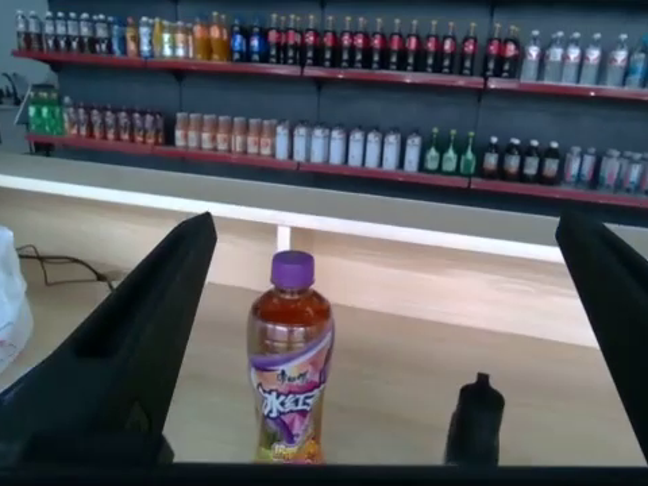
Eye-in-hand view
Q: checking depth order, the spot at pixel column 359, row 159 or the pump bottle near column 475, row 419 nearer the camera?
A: the pump bottle near column 475, row 419
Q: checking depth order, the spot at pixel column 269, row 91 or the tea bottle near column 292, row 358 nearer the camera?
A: the tea bottle near column 292, row 358
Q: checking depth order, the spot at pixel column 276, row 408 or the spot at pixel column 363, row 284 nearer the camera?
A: the spot at pixel column 276, row 408
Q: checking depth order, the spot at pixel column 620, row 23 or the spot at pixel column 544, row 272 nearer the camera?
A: the spot at pixel column 544, row 272
